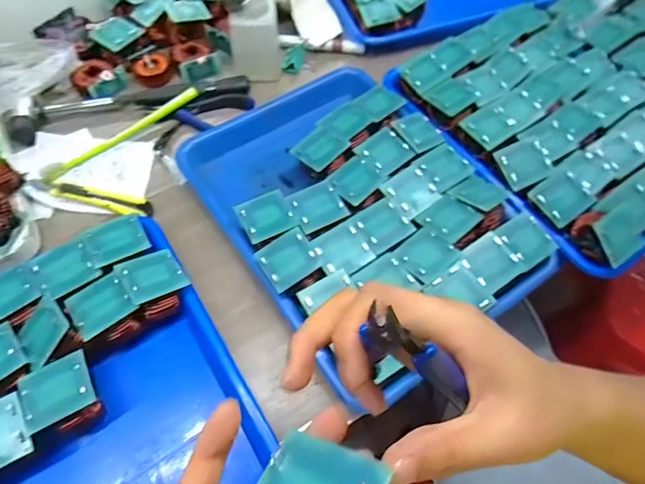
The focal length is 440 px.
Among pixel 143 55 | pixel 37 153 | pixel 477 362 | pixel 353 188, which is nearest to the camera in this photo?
pixel 477 362

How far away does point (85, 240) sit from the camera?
1.248 feet

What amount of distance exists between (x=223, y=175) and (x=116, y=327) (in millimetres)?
191

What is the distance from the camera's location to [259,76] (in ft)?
1.786

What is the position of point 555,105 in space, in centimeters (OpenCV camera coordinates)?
(27.8, -16.4, 52.1)

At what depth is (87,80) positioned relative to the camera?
0.523 m

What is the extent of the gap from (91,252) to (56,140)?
203mm

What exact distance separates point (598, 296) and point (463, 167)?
1.283ft

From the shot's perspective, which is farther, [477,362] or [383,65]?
[383,65]

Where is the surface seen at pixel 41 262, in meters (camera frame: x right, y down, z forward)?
(-0.237, 0.017, 0.367)

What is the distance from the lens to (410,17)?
61.2 centimetres

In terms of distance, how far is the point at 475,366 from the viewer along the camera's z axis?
168 millimetres

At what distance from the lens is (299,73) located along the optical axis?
23.03 inches

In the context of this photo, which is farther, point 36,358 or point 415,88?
point 415,88

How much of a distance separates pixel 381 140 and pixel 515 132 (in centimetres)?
14.6

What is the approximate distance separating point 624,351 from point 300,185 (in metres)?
0.583

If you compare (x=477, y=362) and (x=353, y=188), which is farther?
(x=353, y=188)

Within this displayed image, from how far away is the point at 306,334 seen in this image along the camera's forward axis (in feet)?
0.604

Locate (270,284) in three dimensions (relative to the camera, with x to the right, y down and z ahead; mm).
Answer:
(-44, 36, 376)

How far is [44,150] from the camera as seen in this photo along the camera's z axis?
0.493 m

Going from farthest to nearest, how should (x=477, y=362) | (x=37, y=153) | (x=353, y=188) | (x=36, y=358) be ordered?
1. (x=37, y=153)
2. (x=353, y=188)
3. (x=36, y=358)
4. (x=477, y=362)

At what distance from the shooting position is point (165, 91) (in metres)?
0.552

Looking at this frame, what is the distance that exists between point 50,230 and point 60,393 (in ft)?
0.630
